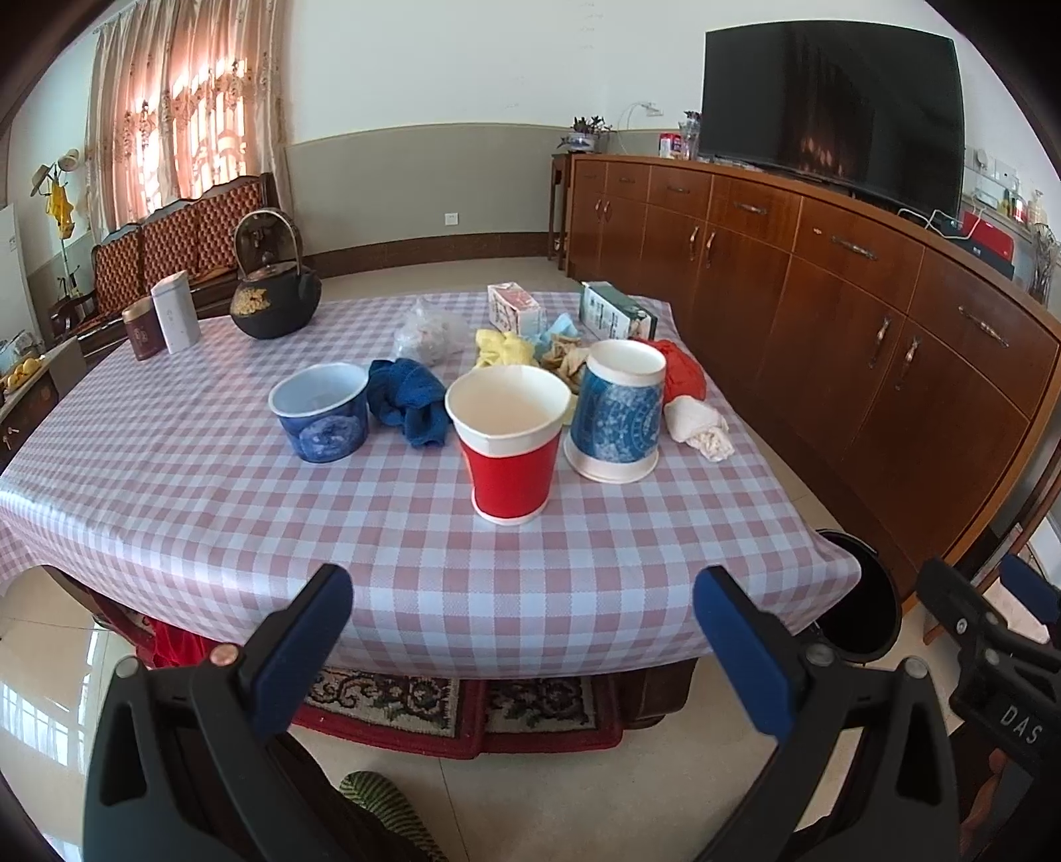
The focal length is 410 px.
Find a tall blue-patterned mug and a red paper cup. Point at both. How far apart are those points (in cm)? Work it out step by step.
Tall blue-patterned mug: pixel (613, 441), depth ≈ 26.5 cm
Red paper cup: pixel (506, 411), depth ≈ 21.4 cm
Difference in the image plane ≈ 7.1 cm
Depth difference = 26.5 − 21.4 = 5.1 cm
Total distance = √(difference in the image plane² + depth difference²) = √(7.1² + 5.1²) = 8.7 cm
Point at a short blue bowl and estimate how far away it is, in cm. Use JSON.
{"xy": [318, 438], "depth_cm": 27.9}
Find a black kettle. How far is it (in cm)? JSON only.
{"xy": [278, 294], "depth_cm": 45.2}
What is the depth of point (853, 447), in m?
0.742
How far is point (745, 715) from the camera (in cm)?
49.8
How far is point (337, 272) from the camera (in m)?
2.338
